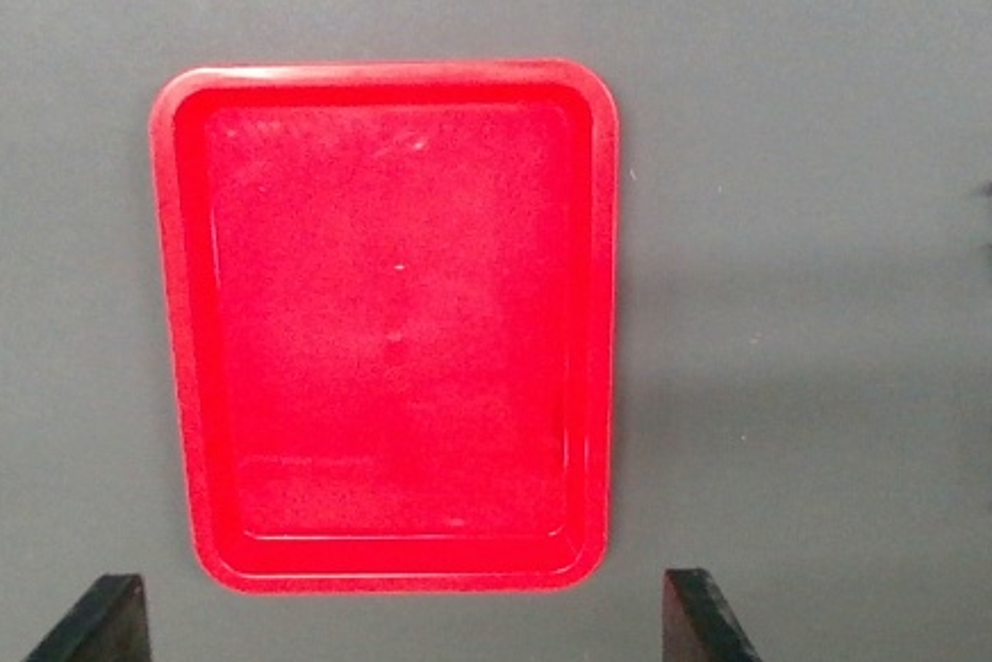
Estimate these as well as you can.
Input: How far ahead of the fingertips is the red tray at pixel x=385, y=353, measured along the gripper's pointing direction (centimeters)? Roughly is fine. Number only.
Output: 40
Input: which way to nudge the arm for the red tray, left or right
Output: left
